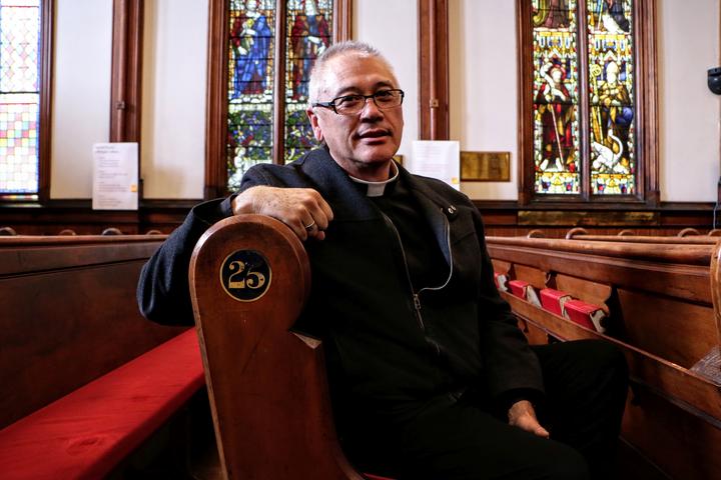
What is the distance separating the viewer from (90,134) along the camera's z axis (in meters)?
6.10

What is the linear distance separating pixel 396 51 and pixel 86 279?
5.29 metres

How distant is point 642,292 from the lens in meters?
1.30

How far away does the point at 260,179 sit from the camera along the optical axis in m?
1.05

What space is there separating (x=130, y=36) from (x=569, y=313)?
20.8 ft

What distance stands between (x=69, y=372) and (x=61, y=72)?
6066 millimetres

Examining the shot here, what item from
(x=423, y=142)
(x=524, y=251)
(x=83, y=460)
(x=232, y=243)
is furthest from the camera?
(x=423, y=142)

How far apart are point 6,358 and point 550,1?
7.12 metres

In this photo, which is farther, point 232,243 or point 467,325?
point 467,325

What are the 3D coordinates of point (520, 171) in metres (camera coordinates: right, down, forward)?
(2.01, -0.87, 6.07)

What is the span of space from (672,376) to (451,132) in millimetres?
5284

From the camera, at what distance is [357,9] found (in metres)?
6.10

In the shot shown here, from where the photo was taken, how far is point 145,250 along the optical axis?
223 cm

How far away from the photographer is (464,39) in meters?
6.10

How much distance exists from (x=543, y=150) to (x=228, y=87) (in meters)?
4.19

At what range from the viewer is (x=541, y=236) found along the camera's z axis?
386cm

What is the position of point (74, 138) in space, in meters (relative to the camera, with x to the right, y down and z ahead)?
(-3.63, -1.29, 6.11)

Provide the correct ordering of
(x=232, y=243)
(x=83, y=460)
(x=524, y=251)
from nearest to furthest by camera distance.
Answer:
(x=232, y=243)
(x=83, y=460)
(x=524, y=251)

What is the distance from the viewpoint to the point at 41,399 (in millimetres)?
1318

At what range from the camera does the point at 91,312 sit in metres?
1.61

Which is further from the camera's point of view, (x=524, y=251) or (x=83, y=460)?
(x=524, y=251)

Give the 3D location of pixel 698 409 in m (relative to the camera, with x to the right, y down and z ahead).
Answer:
(0.70, 0.35, 0.99)

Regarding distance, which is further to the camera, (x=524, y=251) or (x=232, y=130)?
(x=232, y=130)
